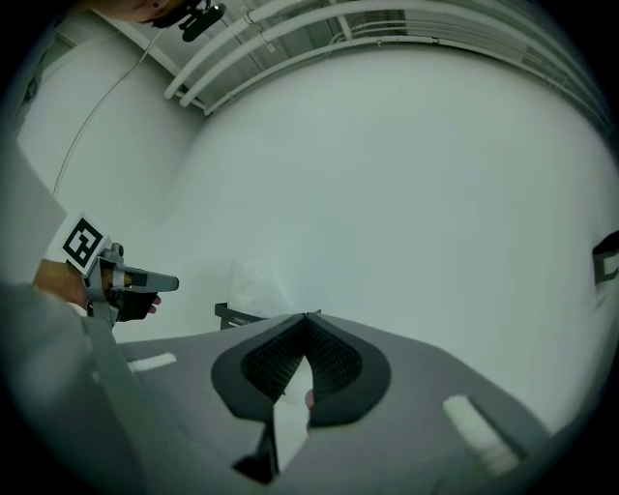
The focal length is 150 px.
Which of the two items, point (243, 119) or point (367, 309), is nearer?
point (367, 309)

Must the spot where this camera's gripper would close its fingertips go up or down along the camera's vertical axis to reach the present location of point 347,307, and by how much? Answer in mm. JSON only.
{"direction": "down", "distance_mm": 81}

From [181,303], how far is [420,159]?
100.7cm

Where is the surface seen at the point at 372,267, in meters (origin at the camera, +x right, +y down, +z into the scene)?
(0.133, 0.047, 0.290)

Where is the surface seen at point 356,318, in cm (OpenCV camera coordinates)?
(9.7, 15.4, 27.7)

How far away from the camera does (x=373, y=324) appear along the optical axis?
0.263 m

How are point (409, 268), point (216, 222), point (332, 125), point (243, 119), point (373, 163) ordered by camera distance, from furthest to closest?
point (243, 119)
point (216, 222)
point (332, 125)
point (373, 163)
point (409, 268)

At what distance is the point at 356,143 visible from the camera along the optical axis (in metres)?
0.369

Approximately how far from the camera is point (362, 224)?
31.6cm

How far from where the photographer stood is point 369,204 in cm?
31.9

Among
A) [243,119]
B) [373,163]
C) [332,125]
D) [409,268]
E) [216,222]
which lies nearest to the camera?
[409,268]

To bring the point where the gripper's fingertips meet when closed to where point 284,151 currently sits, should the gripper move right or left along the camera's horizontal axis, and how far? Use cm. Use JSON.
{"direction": "left", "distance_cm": 8.2}

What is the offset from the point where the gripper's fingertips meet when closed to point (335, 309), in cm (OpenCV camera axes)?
(6.2, 8.7, 19.0)

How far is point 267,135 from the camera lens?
54.5 cm

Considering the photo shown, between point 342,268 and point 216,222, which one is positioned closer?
point 342,268

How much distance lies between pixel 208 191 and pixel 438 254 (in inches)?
34.61

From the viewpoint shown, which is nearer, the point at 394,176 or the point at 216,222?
the point at 394,176

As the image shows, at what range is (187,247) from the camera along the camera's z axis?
0.562 metres

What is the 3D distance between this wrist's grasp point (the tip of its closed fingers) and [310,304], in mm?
226

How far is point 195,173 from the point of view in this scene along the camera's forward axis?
73.9 centimetres

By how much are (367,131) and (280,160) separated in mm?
299

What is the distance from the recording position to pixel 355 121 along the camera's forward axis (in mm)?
390

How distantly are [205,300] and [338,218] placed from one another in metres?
0.530

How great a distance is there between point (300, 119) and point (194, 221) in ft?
2.156

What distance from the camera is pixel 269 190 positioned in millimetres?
446

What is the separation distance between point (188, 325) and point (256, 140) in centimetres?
86.7

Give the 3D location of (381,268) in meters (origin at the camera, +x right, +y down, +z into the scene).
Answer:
(0.149, 0.049, 0.283)
